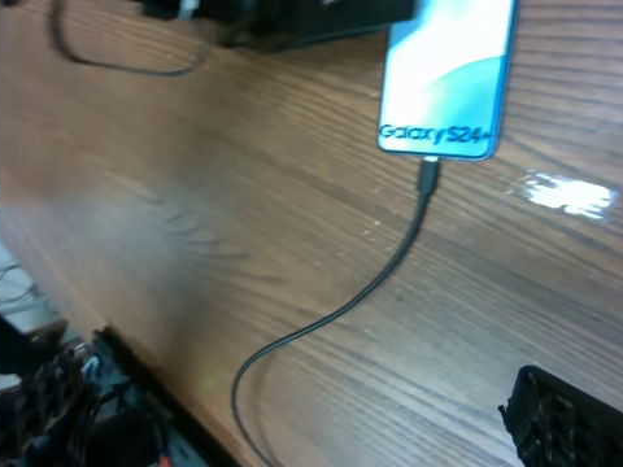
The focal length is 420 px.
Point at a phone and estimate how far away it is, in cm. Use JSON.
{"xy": [449, 46], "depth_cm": 24.5}
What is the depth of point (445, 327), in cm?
27.3
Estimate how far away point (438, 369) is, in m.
0.28
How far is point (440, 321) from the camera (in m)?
0.28
